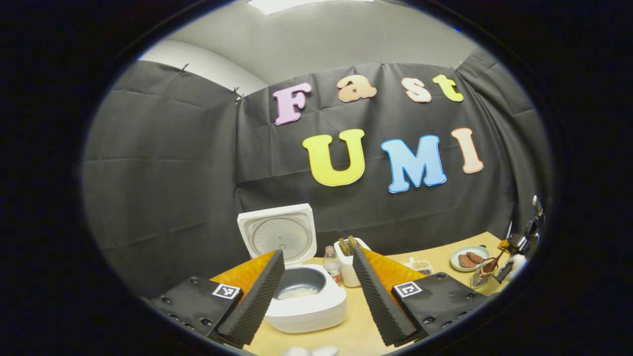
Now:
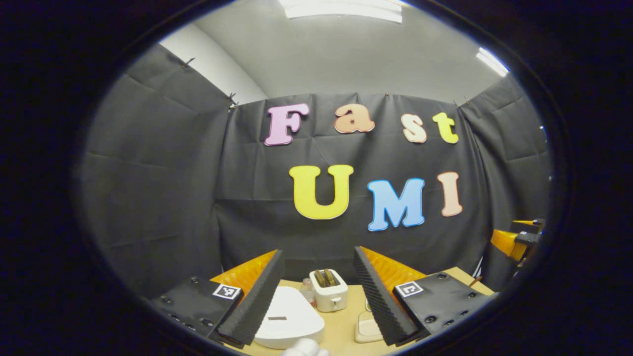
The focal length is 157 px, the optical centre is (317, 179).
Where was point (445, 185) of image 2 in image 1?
[461, 141]
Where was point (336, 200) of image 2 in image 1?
[352, 164]
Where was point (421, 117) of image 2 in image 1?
[421, 80]
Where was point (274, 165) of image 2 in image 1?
[288, 142]
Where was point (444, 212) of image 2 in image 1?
[465, 169]
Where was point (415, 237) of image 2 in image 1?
[440, 197]
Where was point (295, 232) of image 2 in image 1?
[318, 203]
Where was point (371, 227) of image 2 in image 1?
[392, 189]
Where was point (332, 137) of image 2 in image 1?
[338, 107]
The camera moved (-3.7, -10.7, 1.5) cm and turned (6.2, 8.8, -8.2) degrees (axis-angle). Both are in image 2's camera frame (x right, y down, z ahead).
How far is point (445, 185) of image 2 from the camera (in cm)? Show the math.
Match in image 1: (461, 141)
Lens distortion: too large to triangulate
Depth by eye ≈ 75.0 cm
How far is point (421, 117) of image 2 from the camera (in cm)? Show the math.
Match in image 1: (421, 80)
Lens distortion: too large to triangulate
Depth by eye ≈ 86.4 cm
